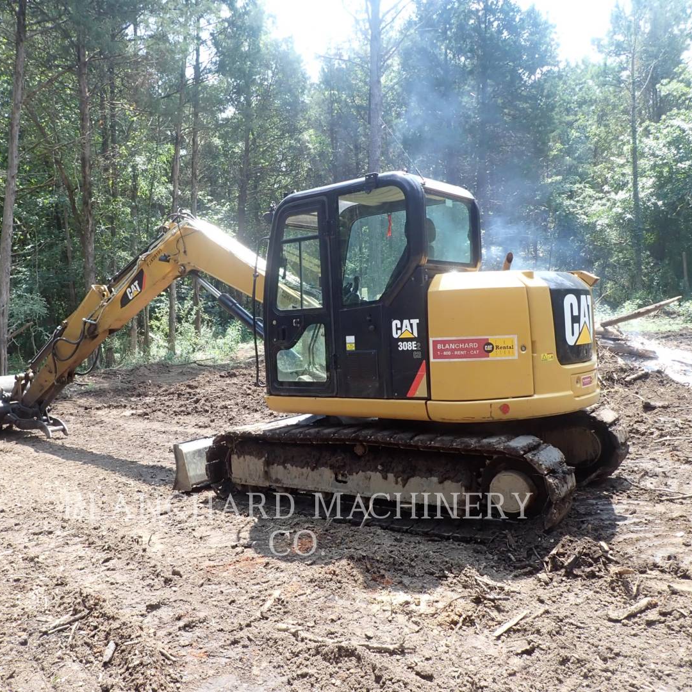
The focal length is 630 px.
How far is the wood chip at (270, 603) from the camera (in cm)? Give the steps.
Edges: (280, 590), (259, 616)
True span ≈ 19.1 cm
Span in the image = sqrt((280 - 259)^2 + (616 - 590)^2) = 33 px
Depth = focal length * true span / span in the image = 630 * 19.1 / 33 = 364.6 cm
